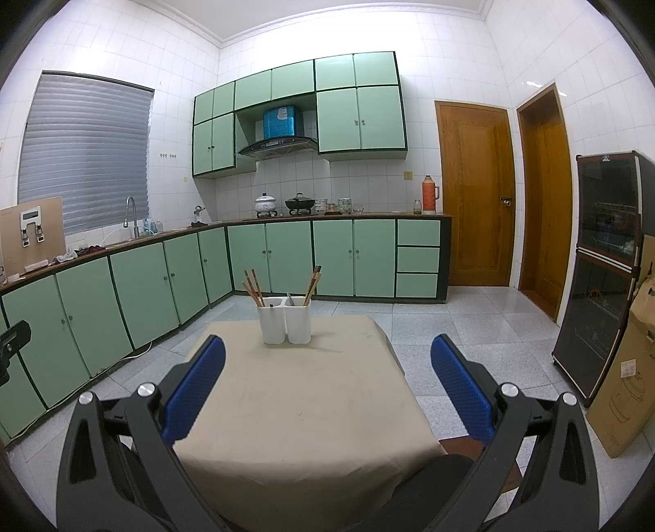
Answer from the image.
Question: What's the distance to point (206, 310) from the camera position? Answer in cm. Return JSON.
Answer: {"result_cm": 217}

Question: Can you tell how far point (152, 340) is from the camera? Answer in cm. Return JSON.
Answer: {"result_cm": 148}

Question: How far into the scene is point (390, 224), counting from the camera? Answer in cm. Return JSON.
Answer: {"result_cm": 203}

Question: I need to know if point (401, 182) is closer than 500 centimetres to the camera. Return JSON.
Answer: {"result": true}

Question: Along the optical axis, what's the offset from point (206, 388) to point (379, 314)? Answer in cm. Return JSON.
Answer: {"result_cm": 192}

